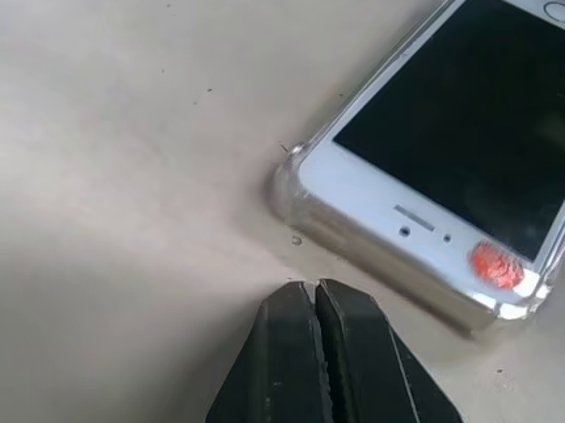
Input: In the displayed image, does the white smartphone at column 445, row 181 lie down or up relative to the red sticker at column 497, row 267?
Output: up
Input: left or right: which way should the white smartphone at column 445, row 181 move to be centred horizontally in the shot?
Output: left
